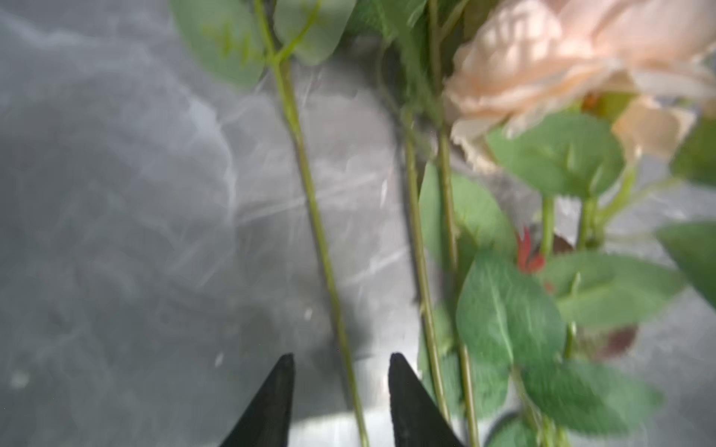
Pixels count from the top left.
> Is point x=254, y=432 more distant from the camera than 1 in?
Yes
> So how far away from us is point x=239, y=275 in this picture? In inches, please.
4.1 in or so.
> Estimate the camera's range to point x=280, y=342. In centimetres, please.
Its depth is about 10.6 cm.
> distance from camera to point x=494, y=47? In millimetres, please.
Looks like 73 mm.
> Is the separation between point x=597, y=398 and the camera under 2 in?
No
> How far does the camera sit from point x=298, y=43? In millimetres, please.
That's 100 mm.
